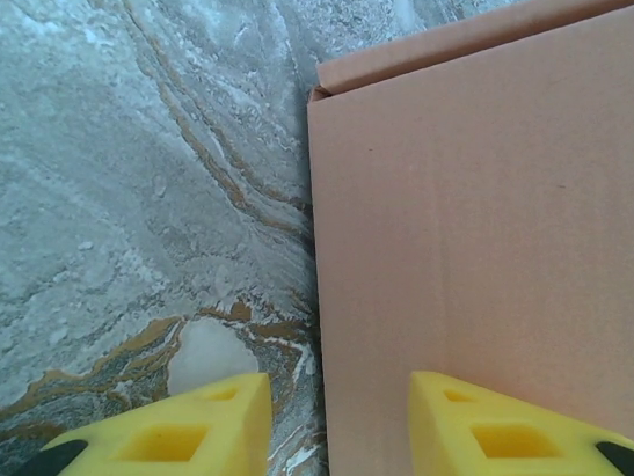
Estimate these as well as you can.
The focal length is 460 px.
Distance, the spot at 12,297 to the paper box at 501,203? 84 mm
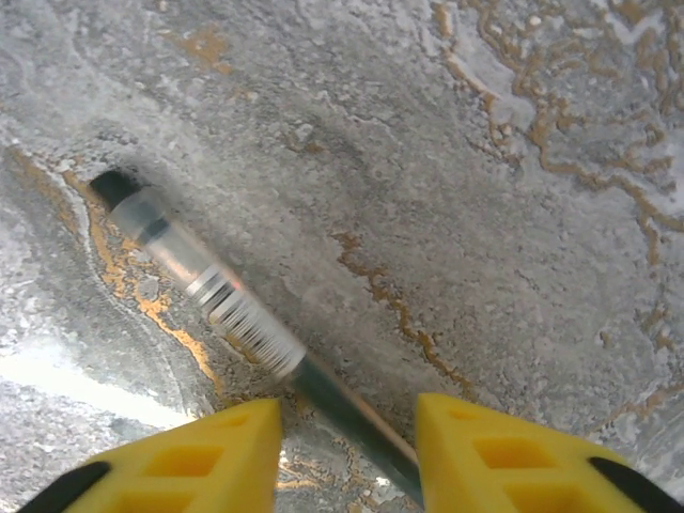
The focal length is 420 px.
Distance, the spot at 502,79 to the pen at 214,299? 75 mm
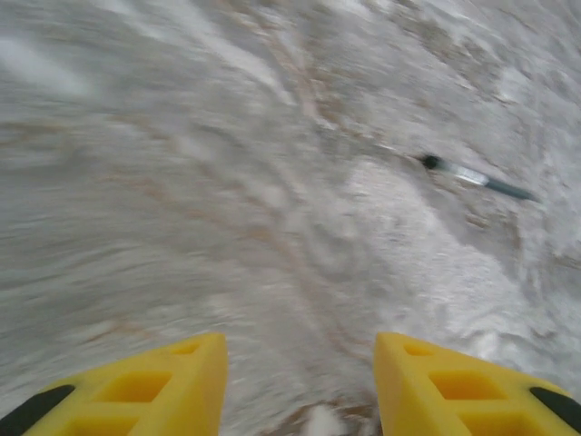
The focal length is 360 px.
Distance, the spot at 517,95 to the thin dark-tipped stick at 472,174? 106 mm
